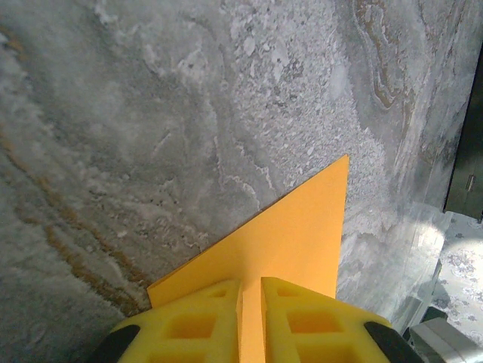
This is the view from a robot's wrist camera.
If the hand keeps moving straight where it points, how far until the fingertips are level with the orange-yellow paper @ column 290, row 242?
2.3cm.
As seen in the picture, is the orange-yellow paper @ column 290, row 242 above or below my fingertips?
Above.
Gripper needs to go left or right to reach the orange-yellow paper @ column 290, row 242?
Right.
